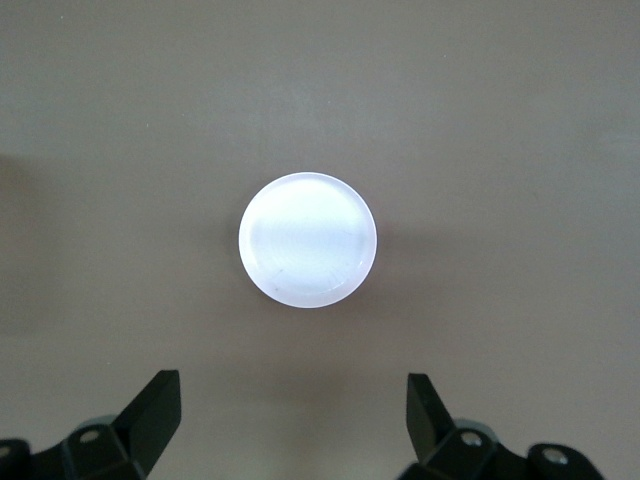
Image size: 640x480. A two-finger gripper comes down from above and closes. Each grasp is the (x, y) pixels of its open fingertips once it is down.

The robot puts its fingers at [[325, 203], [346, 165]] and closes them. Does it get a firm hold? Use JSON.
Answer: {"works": true}

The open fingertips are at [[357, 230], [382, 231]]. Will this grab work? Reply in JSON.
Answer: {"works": true}

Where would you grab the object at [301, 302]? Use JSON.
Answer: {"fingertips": [[327, 278], [332, 310]]}

